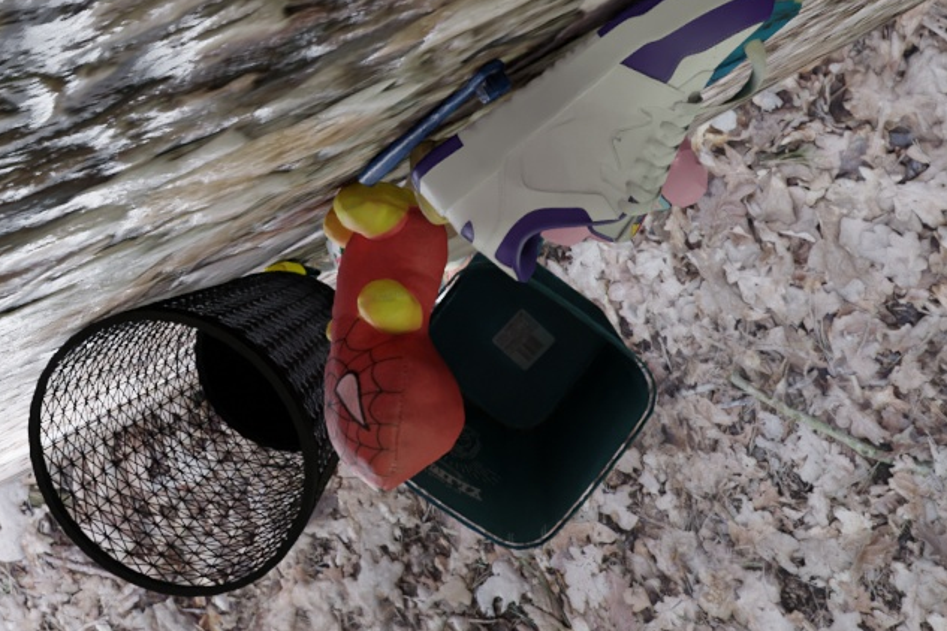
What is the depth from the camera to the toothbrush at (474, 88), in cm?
81.9
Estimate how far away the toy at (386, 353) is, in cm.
97.4
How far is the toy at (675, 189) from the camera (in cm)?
103.9
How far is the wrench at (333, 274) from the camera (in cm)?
131.5
